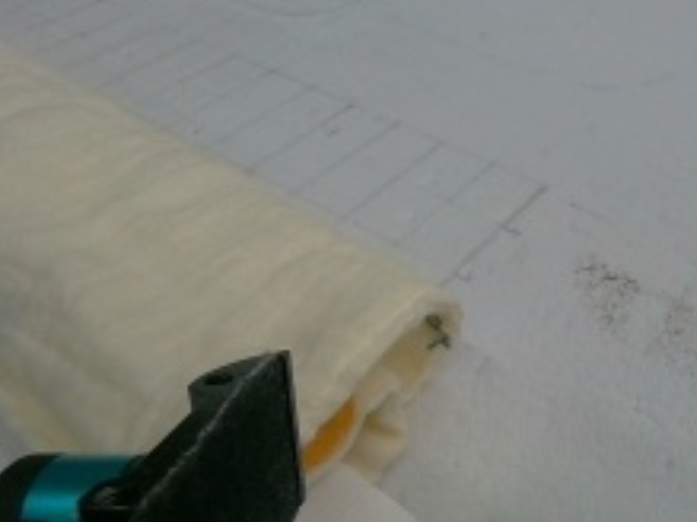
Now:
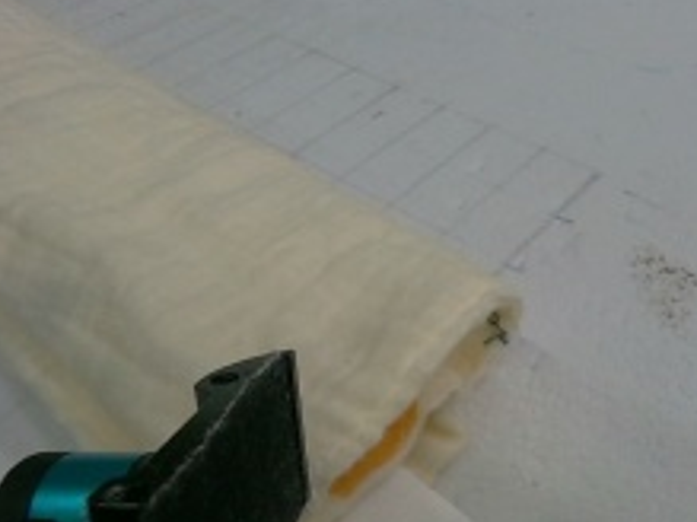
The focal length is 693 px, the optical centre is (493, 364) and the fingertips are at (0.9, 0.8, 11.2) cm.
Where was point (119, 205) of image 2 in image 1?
[71, 220]
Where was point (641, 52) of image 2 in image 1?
[588, 71]
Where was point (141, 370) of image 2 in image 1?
[87, 377]
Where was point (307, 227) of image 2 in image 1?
[254, 239]
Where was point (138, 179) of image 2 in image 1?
[93, 195]
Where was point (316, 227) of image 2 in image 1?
[263, 238]
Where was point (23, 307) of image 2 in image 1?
out of view
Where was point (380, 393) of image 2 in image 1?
[314, 393]
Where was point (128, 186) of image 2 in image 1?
[82, 201]
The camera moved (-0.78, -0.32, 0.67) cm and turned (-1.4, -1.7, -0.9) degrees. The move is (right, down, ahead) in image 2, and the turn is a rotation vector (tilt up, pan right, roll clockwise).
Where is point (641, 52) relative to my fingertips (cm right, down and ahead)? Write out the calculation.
Match in image 1: (588, 71)
Lens distortion: small
Without the rotation = (588, 71) rotated by (1.4, 1.7, 0.9) degrees = (615, 51)
Shift in x = 615 − 641 = -26 px
Pixels from centre = 615 − 493 = 122 px
Depth = (focal length × move right − pixels from centre × move ahead) / shift = (693 × (-0.78) − 122 × 0.67) / (-26) = (-540.54 − 81.74) / (-26) = -622.28 / (-26) = 23.9 cm
Right of the camera = (x − centre x) × depth / focal length = (641 − 493) × 23.9 / 693 = 5.1 cm
Down from the camera = (y − centre y) × depth / focal length = (52 − 364) × 23.9 / 693 = -10.8 cm
From the fingertips = (right, down, depth) − fingertips = (5.1, -10.8, 23.9) − (0.9, 0.8, 11.2) = (4.2, -11.6, 12.7) cm
Between the fingers? no
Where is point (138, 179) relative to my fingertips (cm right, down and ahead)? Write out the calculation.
Match in image 1: (93, 195)
Lens distortion: small
Without the rotation = (93, 195) rotated by (1.4, 1.7, 0.9) degrees = (120, 174)
Shift in x = 120 − 138 = -18 px
Pixels from centre = 120 − 493 = -373 px
Depth = (focal length × move right − pixels from centre × move ahead) / shift = (693 × (-0.78) − (-373) × 0.67) / (-18) = (-540.54 − (-249.91)) / (-18) = -290.63 / (-18) = 16.1 cm
Right of the camera = (x − centre x) × depth / focal length = (138 − 493) × 16.1 / 693 = -8.2 cm
Down from the camera = (y − centre y) × depth / focal length = (179 − 364) × 16.1 / 693 = -4.3 cm
From the fingertips = (right, down, depth) − fingertips = (-8.2, -4.3, 16.1) − (0.9, 0.8, 11.2) = (-9.1, -5.1, 4.9) cm
Between the fingers? no
